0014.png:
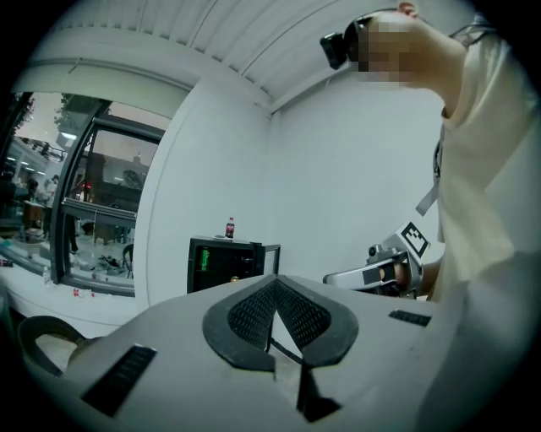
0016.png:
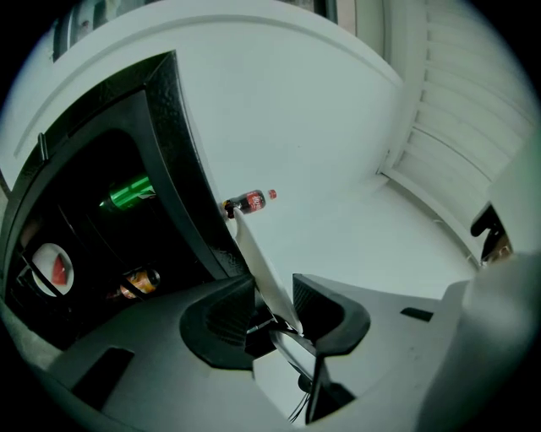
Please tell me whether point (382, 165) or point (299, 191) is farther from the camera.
point (382, 165)

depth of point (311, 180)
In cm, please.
67.4

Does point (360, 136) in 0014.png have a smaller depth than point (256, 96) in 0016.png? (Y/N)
N

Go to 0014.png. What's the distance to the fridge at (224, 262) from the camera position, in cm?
81.8

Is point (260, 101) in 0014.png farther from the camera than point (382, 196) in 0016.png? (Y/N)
Y

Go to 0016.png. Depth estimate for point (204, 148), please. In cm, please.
34.3

